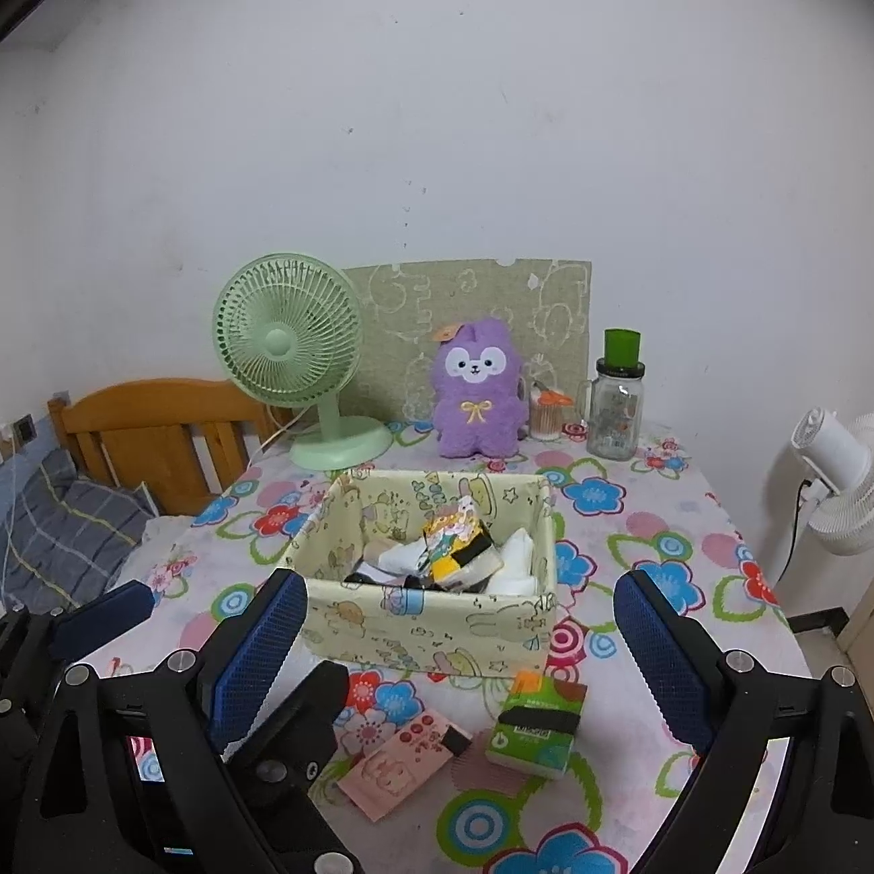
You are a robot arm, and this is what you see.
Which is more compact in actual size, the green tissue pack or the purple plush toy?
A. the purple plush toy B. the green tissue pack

B

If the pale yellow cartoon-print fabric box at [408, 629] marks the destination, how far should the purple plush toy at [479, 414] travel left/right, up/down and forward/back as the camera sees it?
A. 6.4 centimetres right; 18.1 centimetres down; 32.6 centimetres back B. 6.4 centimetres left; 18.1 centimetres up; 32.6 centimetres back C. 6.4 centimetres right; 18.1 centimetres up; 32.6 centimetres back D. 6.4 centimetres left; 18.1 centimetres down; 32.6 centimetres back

D

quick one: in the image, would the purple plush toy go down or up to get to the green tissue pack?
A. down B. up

A

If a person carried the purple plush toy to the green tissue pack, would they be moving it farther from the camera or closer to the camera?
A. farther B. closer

B

